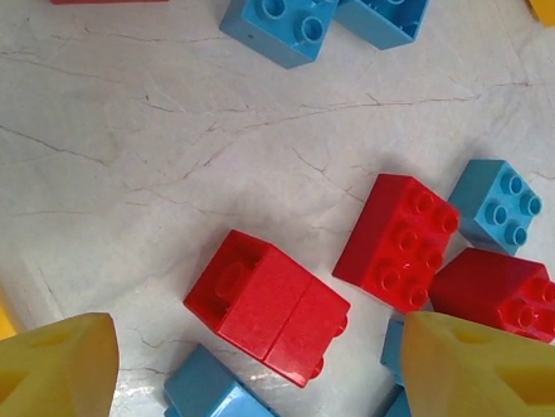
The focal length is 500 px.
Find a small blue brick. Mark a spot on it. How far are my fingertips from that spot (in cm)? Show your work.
Where the fingertips would meet: at (258, 340), depth ≈ 9.3 cm
Small blue brick: at (497, 204), depth ≈ 20.9 cm
Ahead = object depth − fingertip depth = 20.9 − 9.3 = 11.6 cm
Right of the fingertips ≈ 10.2 cm
Down from the fingertips ≈ -1.3 cm
Total distance = √(ahead² + right² + down²) = √(11.6² + 10.2² + (-1.3)²) = 15.5 cm
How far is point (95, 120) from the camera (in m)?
0.16
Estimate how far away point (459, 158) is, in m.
0.23
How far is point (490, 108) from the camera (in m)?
0.24
